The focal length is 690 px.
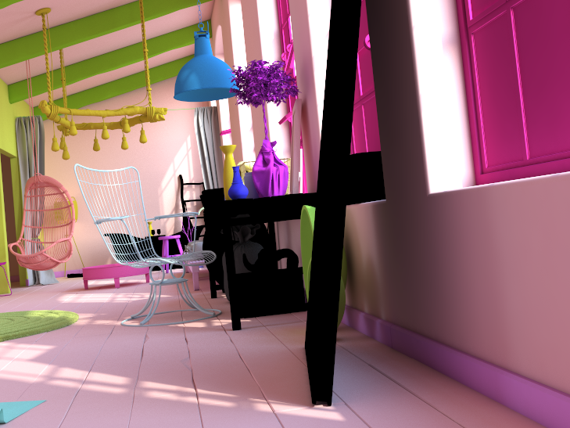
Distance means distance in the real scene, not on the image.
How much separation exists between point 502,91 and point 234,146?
242 cm

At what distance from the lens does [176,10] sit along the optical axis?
31.0 ft

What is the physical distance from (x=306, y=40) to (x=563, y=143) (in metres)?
2.67

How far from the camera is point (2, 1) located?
703 centimetres

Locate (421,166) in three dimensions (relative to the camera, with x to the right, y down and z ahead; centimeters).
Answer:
(55, -19, 281)

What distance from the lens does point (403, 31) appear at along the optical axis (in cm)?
285

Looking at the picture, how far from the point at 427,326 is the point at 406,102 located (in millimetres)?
934

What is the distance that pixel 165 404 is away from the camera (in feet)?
8.68

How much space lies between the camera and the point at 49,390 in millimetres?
3060

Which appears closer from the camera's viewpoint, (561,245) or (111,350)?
(561,245)

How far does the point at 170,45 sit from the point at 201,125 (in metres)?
1.41

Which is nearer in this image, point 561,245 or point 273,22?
point 561,245

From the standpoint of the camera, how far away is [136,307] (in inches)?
248

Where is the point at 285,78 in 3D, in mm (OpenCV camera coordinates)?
(5, -900, 4593)

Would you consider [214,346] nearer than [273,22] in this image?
Yes

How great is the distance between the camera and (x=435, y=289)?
9.16 ft

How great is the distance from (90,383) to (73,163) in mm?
10623

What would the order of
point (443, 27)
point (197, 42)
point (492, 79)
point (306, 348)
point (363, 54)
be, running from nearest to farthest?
point (492, 79)
point (443, 27)
point (306, 348)
point (363, 54)
point (197, 42)

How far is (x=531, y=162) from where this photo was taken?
94.1 inches

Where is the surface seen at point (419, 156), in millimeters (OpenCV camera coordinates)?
(542, -231, 2816)

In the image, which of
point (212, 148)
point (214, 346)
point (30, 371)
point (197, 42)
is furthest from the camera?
point (212, 148)

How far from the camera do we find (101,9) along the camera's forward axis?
29.8 feet

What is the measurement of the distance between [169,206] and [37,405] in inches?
424
